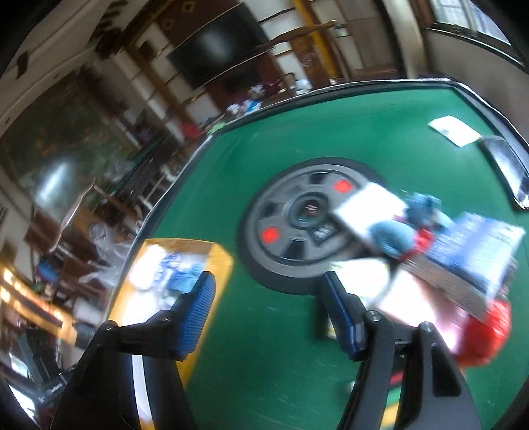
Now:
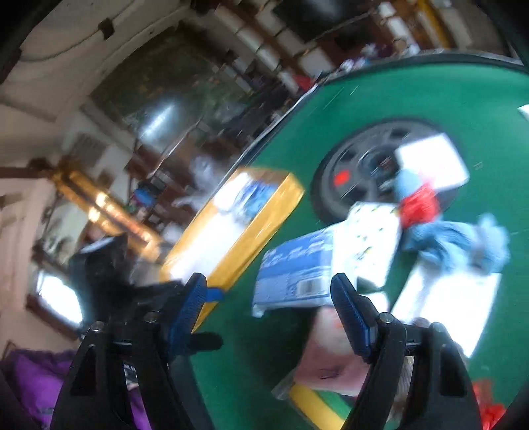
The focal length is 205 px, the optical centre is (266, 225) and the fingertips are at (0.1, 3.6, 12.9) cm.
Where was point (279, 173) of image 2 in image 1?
[198, 242]
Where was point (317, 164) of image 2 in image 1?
[235, 224]
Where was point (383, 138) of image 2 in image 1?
[303, 185]
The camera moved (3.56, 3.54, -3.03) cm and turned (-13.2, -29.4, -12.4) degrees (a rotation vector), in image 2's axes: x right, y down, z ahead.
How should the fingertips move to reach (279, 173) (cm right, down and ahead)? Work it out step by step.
In image 1: (198, 242)
Lens distortion: too large to triangulate
Depth by eye ≈ 30.9 cm
Right of the camera ≈ 2.1 cm
Down from the camera ≈ -8.0 cm
Offset = (right, down, depth) − fingertips = (2.1, -8.0, 30.9) − (0.1, 3.6, 12.9) = (2.0, -11.6, 18.0) cm
Would closing now pinch that exact spot? no
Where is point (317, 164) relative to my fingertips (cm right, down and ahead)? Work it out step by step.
In image 1: (235, 224)
Lens distortion: too large to triangulate
Depth by eye ≈ 31.8 cm
Right of the camera ≈ 8.4 cm
Down from the camera ≈ -9.9 cm
Offset = (right, down, depth) − fingertips = (8.4, -9.9, 31.8) − (0.1, 3.6, 12.9) = (8.3, -13.5, 18.9) cm
Would closing now pinch that exact spot? no
